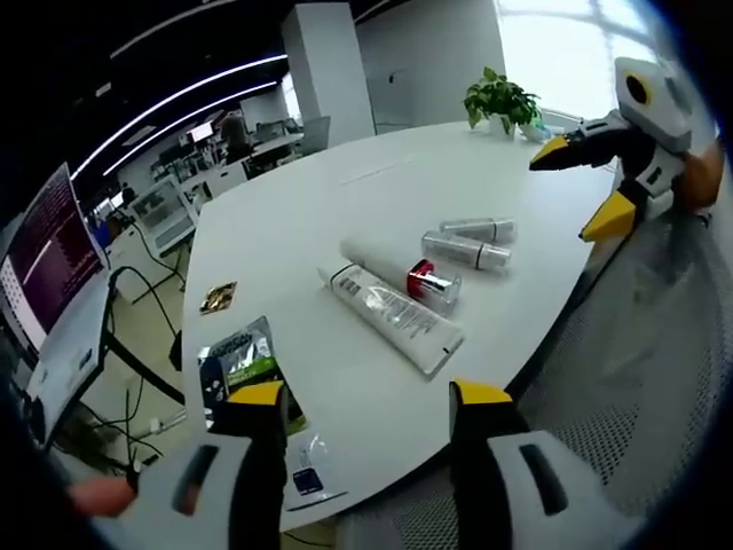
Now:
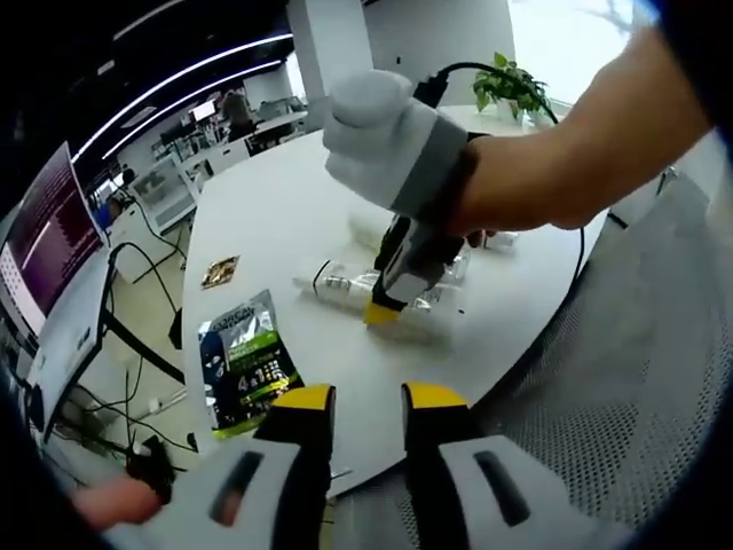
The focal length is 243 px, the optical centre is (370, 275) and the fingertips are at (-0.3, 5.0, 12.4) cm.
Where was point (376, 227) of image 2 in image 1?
[371, 252]
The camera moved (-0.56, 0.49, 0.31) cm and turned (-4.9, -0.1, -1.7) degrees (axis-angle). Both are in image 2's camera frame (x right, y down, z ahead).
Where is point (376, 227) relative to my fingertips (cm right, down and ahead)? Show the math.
In image 1: (371, 252)
Lens distortion: small
Without the rotation = (371, 252) rotated by (4.9, 0.1, 1.7) degrees = (372, 231)
Shift in x = 372 - 376 = -4 px, too small to triangulate
Estimated depth: about 29.6 cm
Right of the camera = (x - centre x) * depth / focal length = (376 - 370) * 29.6 / 243 = 0.7 cm
Down from the camera = (y - centre y) * depth / focal length = (227 - 275) * 29.6 / 243 = -5.8 cm
Offset = (right, down, depth) - fingertips = (0.7, -5.8, 29.6) - (-0.3, 5.0, 12.4) = (1.0, -10.8, 17.2) cm
Between the fingers? no
